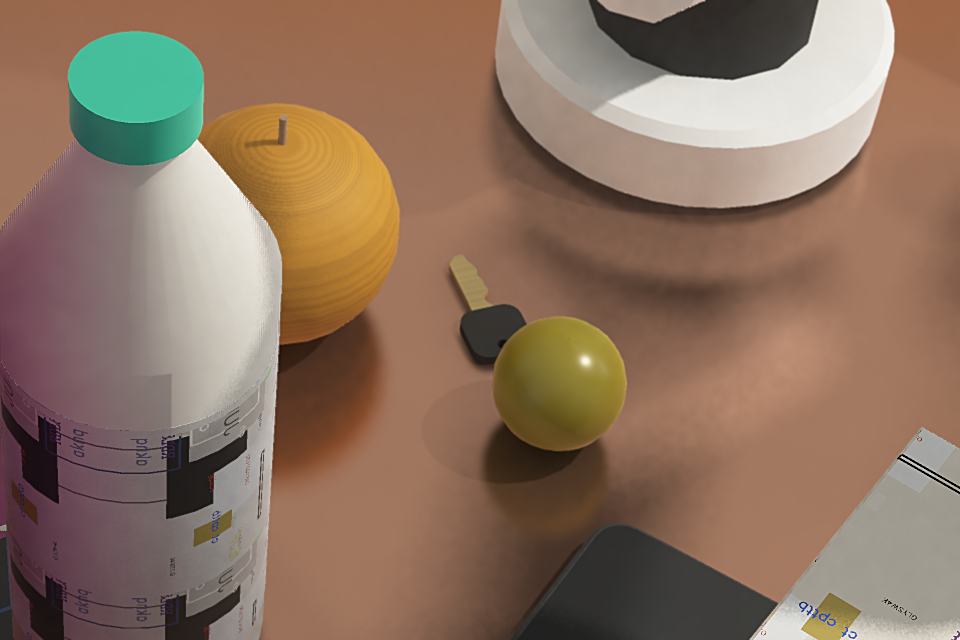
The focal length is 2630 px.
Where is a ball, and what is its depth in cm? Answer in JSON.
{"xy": [559, 383], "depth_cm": 75.9}
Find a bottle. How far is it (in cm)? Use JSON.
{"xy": [137, 368], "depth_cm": 60.7}
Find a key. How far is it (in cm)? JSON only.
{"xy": [482, 315], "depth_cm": 81.7}
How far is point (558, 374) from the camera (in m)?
0.760
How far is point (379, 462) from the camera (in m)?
0.778
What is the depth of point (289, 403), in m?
0.791
